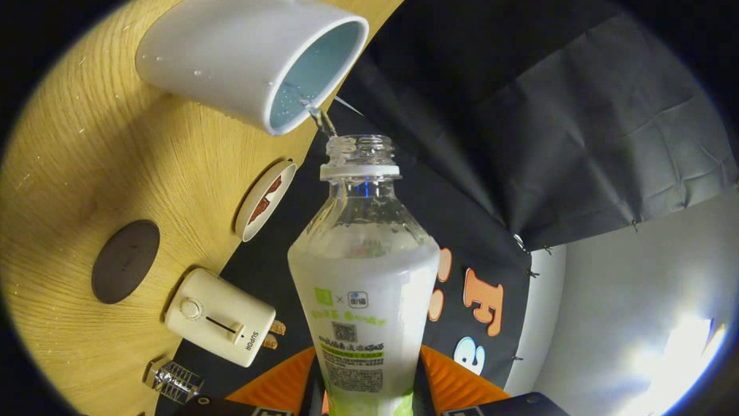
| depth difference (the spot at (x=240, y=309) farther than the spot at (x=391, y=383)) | 0.200 meters |
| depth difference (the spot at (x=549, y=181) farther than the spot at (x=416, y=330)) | 0.908 meters |
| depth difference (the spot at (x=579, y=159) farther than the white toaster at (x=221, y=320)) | 0.576 meters |
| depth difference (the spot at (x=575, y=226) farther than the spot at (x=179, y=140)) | 0.991 meters |
